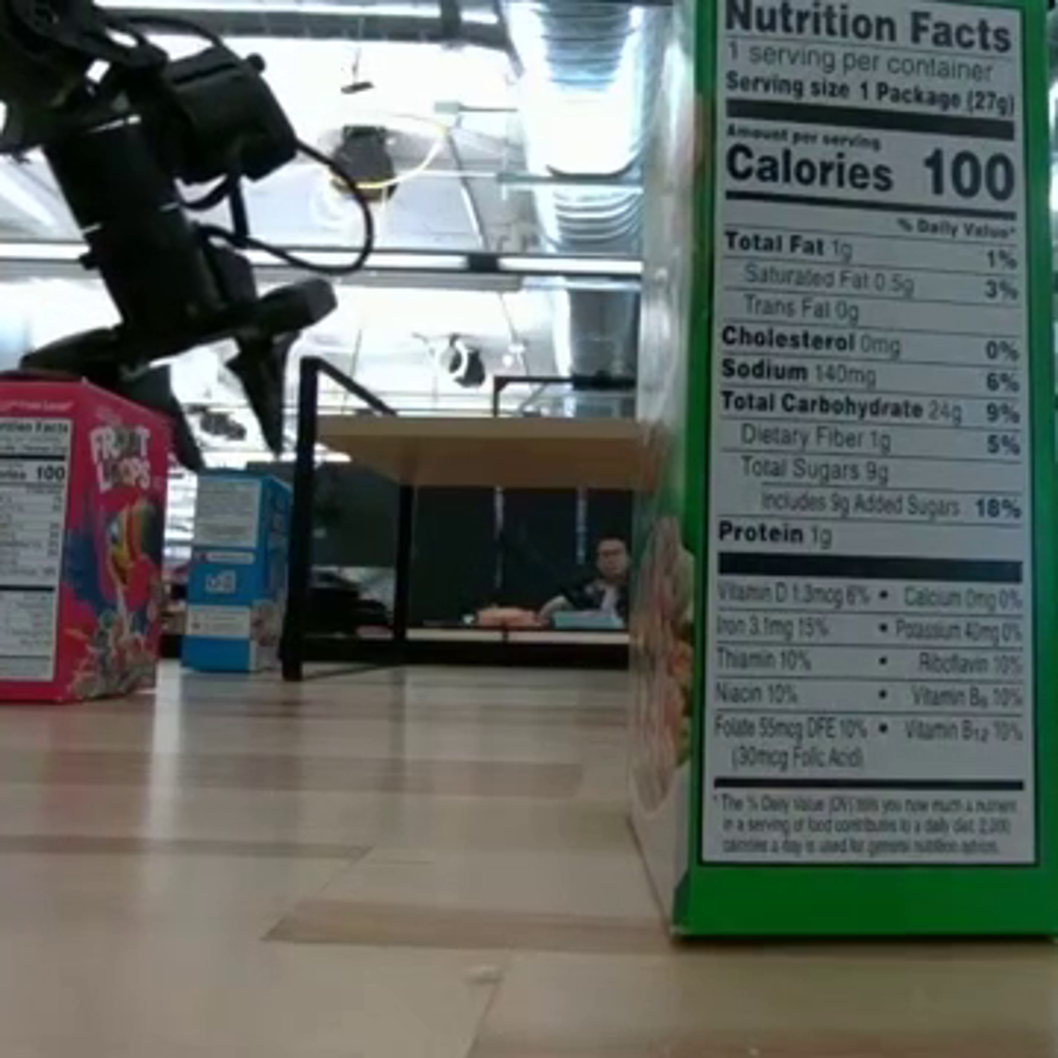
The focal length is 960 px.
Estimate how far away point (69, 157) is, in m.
0.510
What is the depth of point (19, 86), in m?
0.513
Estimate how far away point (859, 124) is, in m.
0.417
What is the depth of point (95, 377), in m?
0.572
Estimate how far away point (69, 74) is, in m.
0.507
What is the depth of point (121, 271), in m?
0.537
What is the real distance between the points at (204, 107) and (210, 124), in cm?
1.1
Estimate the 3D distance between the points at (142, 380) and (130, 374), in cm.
0.7
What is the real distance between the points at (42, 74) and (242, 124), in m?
0.103
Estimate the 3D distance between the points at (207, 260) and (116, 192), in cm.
6.9
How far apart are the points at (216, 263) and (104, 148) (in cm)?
8.7
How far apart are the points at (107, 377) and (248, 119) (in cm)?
17.5
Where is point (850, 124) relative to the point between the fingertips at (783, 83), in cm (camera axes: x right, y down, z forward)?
3.1, 1.2, 1.2
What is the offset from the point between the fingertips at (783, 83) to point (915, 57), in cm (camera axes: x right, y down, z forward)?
6.1, -2.0, 1.7
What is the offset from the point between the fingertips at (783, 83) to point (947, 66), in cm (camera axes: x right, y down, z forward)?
7.2, -1.1, 0.7
